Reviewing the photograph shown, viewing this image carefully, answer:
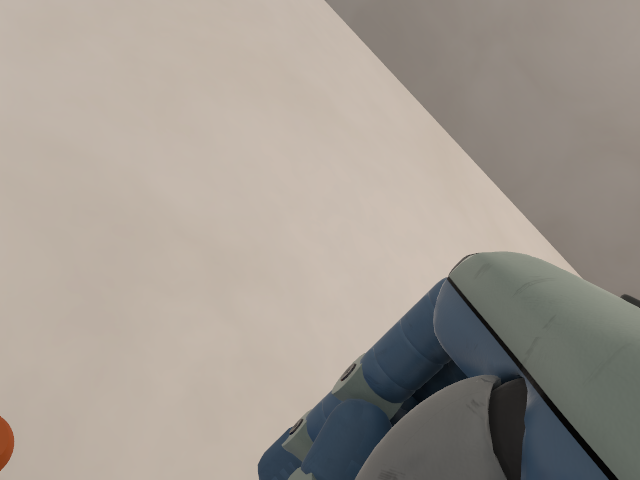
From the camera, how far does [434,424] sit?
76mm

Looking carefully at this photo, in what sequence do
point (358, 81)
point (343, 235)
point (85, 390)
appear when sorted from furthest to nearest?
point (358, 81), point (343, 235), point (85, 390)

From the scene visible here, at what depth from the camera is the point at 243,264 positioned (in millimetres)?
490

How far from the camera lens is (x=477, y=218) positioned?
0.88 metres

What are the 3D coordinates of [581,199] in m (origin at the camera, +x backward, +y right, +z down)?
(-1.785, 0.851, -0.132)

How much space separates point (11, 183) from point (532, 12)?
1.55 meters

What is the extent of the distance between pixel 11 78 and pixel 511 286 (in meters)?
0.46

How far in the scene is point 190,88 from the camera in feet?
1.88

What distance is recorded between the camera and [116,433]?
1.125 feet

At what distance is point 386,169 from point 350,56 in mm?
239

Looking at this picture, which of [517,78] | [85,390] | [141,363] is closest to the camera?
[85,390]

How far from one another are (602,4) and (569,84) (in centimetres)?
22.5

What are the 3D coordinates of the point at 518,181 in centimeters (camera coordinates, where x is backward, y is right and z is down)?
(-182.5, 66.1, -19.5)

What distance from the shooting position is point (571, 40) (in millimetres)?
1562

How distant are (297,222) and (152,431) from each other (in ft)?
0.89

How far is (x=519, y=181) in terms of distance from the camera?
1824 millimetres

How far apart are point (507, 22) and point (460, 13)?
138 mm

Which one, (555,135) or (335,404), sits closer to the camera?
(335,404)

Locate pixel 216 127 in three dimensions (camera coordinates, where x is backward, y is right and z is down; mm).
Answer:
(-568, -107, -117)

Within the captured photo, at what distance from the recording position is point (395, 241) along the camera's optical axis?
2.223ft

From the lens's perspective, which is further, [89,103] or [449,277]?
[89,103]

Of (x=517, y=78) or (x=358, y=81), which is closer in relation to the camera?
(x=358, y=81)

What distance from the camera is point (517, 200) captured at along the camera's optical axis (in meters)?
1.86
